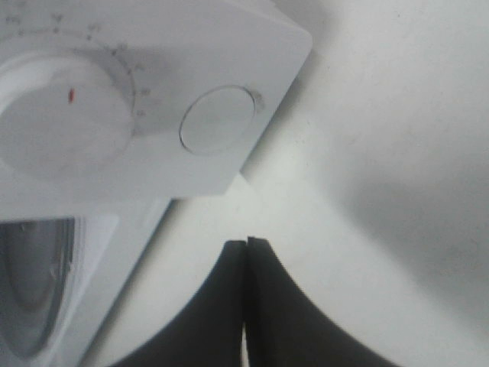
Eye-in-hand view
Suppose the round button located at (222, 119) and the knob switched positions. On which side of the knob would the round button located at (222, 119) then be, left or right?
left
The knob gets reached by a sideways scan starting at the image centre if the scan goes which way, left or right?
left
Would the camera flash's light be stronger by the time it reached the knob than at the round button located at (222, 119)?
yes
